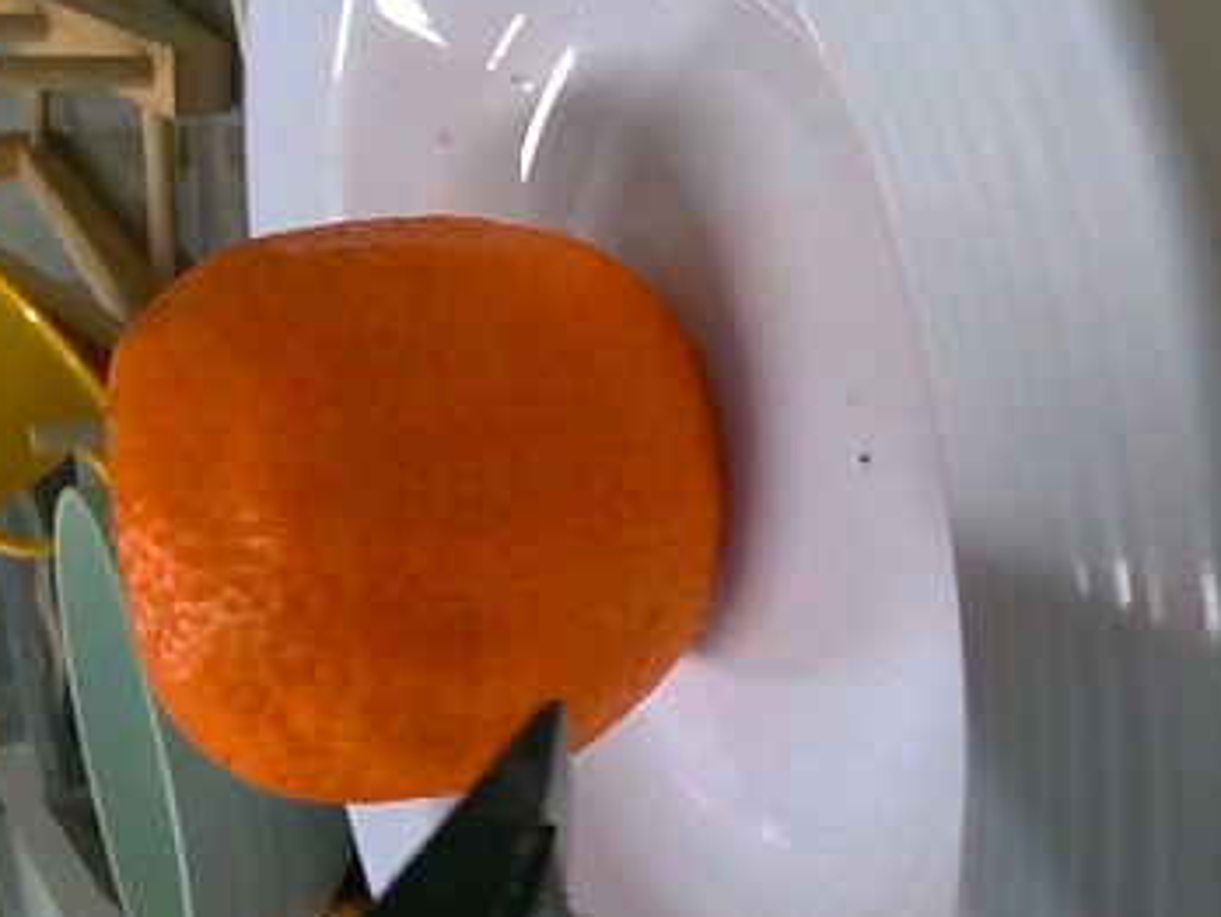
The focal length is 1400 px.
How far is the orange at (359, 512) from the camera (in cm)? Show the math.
Actual size ≈ 6.5 cm
Opposite edges: (115, 543), (719, 467)
Apparent size = sqrt((719 - 115)^2 + (543 - 467)^2) = 609 px
Depth = focal length * actual size / apparent size = 1400 * 6.5 / 609 = 14.9 cm
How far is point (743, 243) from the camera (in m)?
0.16
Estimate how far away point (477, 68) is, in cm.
19.2
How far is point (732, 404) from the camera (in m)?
0.17
